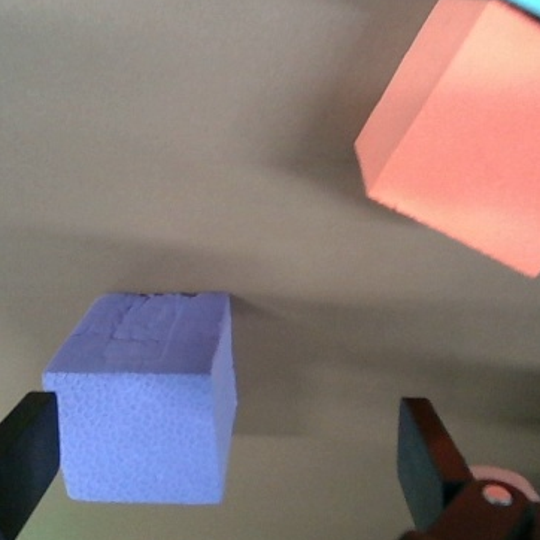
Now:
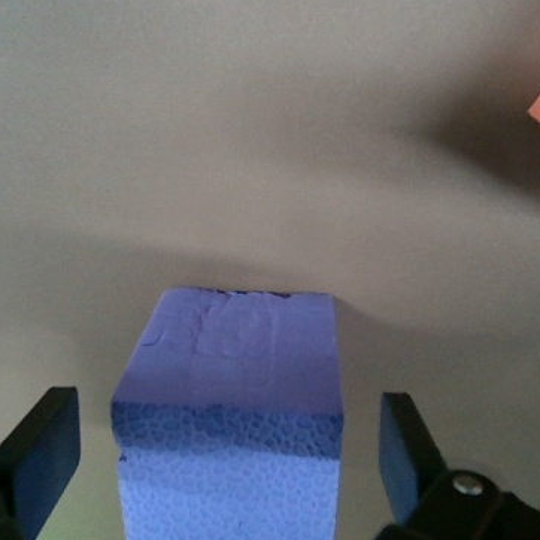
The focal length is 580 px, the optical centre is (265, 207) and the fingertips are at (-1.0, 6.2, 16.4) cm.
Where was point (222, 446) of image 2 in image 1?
[125, 402]
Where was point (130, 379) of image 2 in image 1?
[59, 358]
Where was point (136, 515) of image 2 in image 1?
[70, 463]
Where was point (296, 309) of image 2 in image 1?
[197, 304]
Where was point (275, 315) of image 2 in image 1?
[179, 309]
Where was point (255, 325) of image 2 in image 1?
[162, 317]
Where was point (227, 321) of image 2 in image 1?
[142, 315]
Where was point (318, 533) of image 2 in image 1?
[206, 470]
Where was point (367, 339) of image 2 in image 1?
[260, 327]
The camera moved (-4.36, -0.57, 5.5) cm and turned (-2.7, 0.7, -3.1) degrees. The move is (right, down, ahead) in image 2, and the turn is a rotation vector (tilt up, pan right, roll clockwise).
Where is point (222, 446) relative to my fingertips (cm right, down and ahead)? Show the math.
Same point in image 1: (125, 402)
Lens distortion: small
Corrected for the turn = (125, 402) rotated by (2.7, -0.7, 3.1) degrees = (110, 365)
Disparity in x = 110 − 222 = -112 px
Pixels from centre = 110 − 265 = -155 px
Depth = (focal length × move right − pixels from centre × move ahead) / disparity = (580 × (-4.36) − (-155) × 5.5) / (-112) = (-2528.8 − (-852.5)) / (-112) = -1676.3 / (-112) = 15.0 cm
Right of the camera = (x − centre x) × depth / focal length = (222 − 265) × 15.0 / 580 = -1.1 cm
Down from the camera = (y − centre y) × depth / focal length = (446 − 207) × 15.0 / 580 = 6.2 cm
From the fingertips = (right, down, depth) − fingertips = (-1.1, 6.2, 15.0) − (-1.0, 6.2, 16.4) = (-0.1, 0.0, -1.4) cm
Would closing now pinch that exact spot? yes
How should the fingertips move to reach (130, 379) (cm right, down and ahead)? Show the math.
Same point in image 1: (59, 358)
Lens distortion: small
Corrected for the turn = (59, 358) rotated by (2.7, -0.7, 3.1) degrees = (46, 318)
Disparity in x = 46 − 130 = -84 px
Pixels from centre = 46 − 265 = -219 px
Depth = (focal length × move right − pixels from centre × move ahead) / disparity = (580 × (-4.36) − (-219) × 5.5) / (-84) = (-2528.8 − (-1204.5)) / (-84) = -1324.3 / (-84) = 15.8 cm
Right of the camera = (x − centre x) × depth / focal length = (130 − 265) × 15.8 / 580 = -3.7 cm
Down from the camera = (y − centre y) × depth / focal length = (379 − 207) × 15.8 / 580 = 4.7 cm
From the fingertips = (right, down, depth) − fingertips = (-3.7, 4.7, 15.8) − (-1.0, 6.2, 16.4) = (-2.7, -1.5, -0.6) cm
Would closing now pinch that exact spot? maybe
